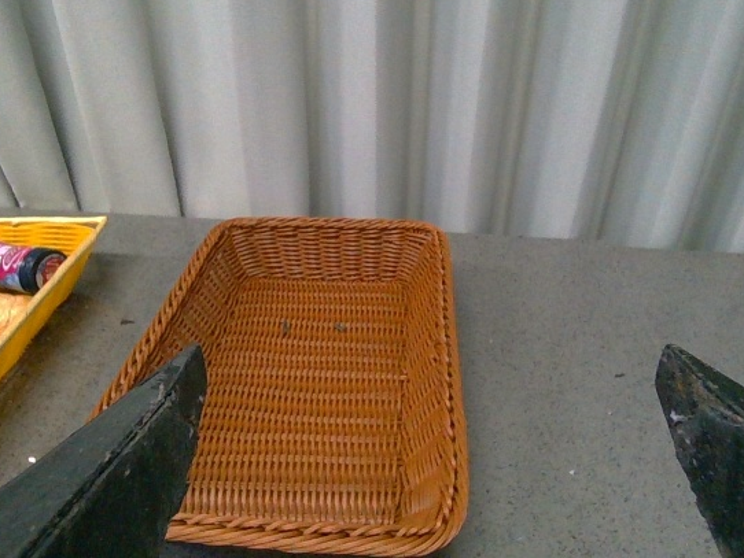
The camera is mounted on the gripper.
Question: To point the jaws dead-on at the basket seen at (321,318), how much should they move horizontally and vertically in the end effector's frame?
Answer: left by 6.1cm; down by 26.3cm

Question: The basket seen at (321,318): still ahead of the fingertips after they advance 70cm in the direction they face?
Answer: no

